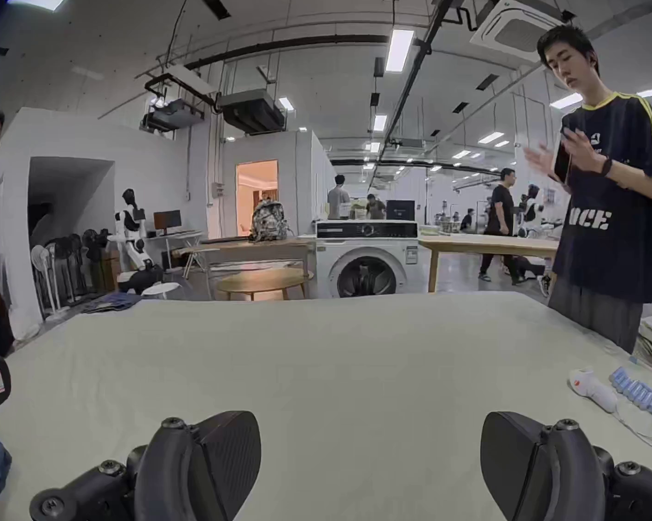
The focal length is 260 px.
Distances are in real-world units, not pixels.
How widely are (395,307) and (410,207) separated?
279.47 inches

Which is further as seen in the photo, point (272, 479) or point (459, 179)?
point (459, 179)

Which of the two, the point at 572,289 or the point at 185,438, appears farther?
the point at 572,289

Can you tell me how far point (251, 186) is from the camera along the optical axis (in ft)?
22.602

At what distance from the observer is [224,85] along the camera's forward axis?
5236mm

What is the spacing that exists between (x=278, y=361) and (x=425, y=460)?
15.05 inches

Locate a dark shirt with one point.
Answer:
[612, 210]

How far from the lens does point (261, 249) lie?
160.9cm

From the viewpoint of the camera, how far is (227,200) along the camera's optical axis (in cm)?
646.0

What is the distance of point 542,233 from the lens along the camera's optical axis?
3155 millimetres

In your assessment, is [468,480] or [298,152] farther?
[298,152]

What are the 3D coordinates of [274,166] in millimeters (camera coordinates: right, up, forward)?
(-1377, 2424, 6505)

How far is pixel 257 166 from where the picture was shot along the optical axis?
656.5 cm

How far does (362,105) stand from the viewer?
7.330 meters

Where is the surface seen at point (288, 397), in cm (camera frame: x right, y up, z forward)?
(-7.6, -24.3, 43.0)

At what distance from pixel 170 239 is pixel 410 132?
771.6cm

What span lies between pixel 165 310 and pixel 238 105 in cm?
516.0

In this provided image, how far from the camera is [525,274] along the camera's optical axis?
3.318 meters
